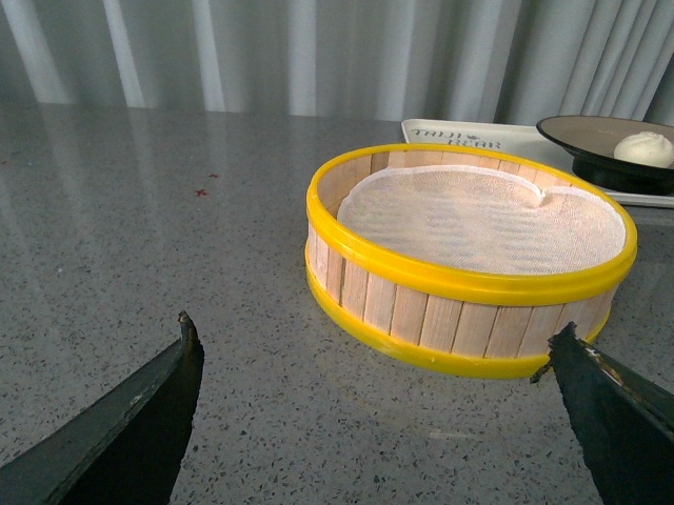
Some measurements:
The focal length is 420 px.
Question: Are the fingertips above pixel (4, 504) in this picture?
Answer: Yes.

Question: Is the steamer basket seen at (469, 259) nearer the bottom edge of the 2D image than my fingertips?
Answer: No.

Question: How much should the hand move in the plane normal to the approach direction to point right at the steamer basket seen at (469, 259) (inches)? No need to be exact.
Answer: Go 3 inches to the right and 3 inches down.

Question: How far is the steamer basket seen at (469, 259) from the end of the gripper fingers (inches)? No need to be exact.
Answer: I estimate 8 inches.

